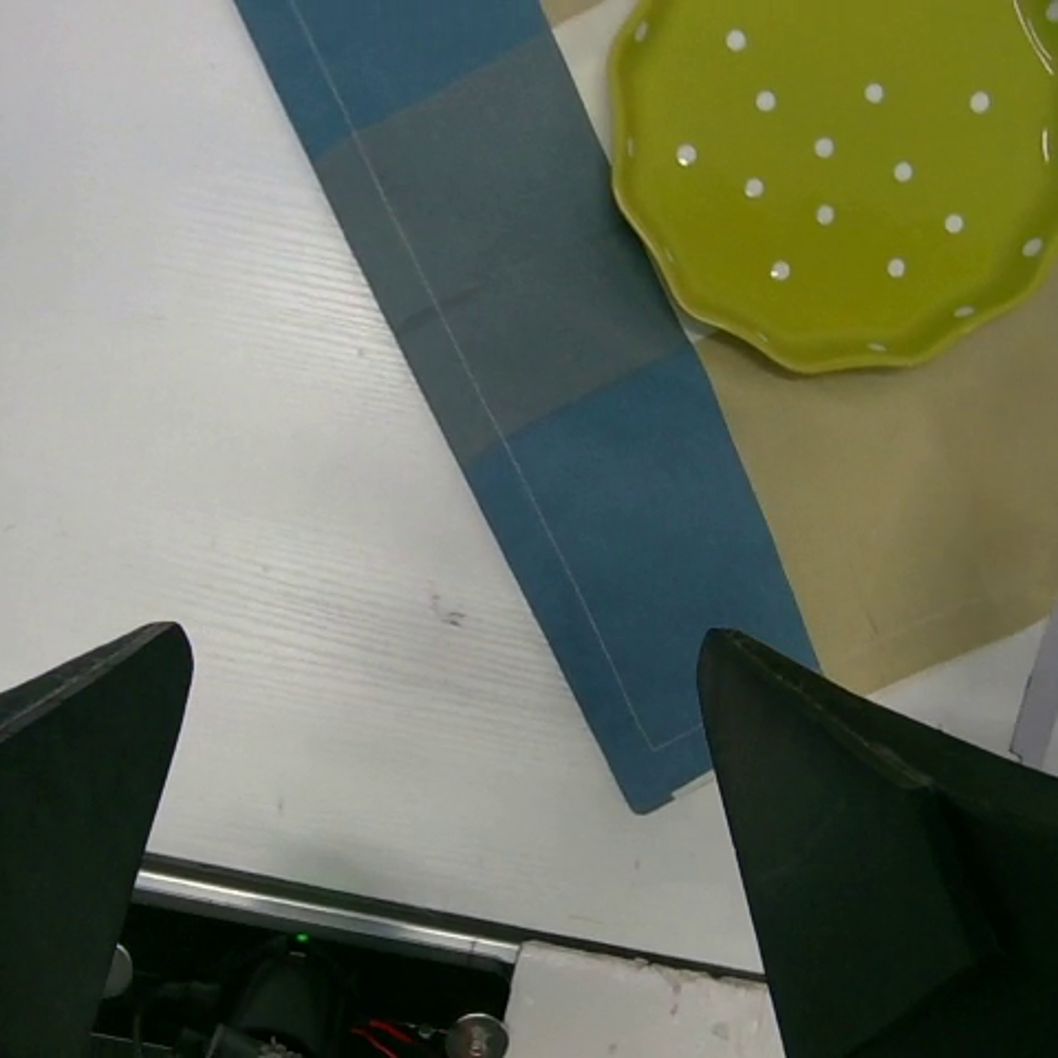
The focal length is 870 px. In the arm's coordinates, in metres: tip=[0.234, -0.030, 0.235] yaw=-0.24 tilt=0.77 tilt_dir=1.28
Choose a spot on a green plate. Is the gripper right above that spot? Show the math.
Green plate: at (849, 177)
Spot straight below the gripper: (442, 524)
Error right in the image ≈ 0.164 m
Error up in the image ≈ 0.142 m
Image right, in the arm's axes = (cos(yaw), sin(yaw)) = (cos(-0.24), sin(-0.24)) = (0.971, -0.238)
Image up, in the arm's axes = (-sin(yaw), cos(yaw)) = (0.238, 0.971)
Move = error right × image right + error up × image up = 0.164 × (0.971, -0.238) + 0.142 × (0.238, 0.971) = (0.193, 0.099) m
Goal = tip + move = (0.234, -0.030) + (0.193, 0.099) = (0.427, 0.069) m
Distance to move = √(0.193² + 0.099²) = 0.217 m
Lined up (within 0.02 m)? 0.217 ≥ 0.02, so no
